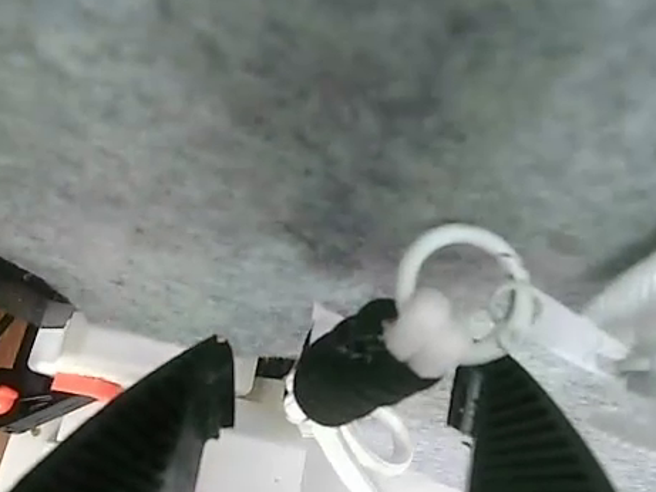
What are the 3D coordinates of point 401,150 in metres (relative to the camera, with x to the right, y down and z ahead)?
(0.011, -0.014, 0.095)

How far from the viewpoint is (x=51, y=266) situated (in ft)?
0.55

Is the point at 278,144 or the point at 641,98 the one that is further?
the point at 278,144

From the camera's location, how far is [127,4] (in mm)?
77

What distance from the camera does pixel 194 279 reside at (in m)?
0.16

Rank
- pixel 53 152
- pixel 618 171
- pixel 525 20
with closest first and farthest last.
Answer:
pixel 525 20 < pixel 618 171 < pixel 53 152

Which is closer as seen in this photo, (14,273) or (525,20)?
(525,20)

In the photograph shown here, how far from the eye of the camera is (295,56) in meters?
0.08

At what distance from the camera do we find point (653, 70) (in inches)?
2.91

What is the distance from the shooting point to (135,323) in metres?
0.20

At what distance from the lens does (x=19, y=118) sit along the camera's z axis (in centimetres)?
10.4

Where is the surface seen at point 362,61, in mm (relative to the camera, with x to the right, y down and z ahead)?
(4, -22, 80)

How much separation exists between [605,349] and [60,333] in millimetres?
171

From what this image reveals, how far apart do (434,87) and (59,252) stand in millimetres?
112

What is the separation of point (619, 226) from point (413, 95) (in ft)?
0.14

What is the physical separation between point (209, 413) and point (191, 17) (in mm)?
74

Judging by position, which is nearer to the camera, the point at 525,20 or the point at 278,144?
the point at 525,20

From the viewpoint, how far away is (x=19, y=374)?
8.57 inches

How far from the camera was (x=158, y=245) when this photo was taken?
0.14 metres

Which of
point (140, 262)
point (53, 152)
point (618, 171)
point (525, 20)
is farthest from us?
point (140, 262)

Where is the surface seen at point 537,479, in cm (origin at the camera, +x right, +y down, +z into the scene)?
(2.9, 3.3, 9.2)
